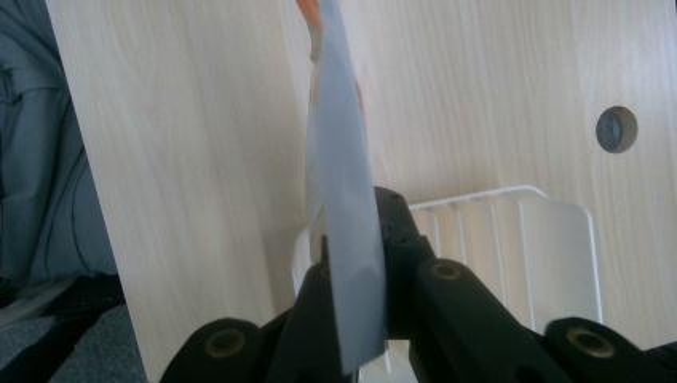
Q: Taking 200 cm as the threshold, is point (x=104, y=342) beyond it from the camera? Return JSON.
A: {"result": false}
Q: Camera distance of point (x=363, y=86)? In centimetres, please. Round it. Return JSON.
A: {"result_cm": 33}
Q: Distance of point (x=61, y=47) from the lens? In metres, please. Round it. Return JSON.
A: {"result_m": 0.29}
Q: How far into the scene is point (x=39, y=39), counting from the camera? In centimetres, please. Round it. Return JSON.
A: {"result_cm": 32}
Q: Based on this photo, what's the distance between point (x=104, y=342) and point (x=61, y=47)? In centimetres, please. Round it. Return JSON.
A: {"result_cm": 88}
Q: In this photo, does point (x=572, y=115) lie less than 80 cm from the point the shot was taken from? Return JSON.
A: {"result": true}
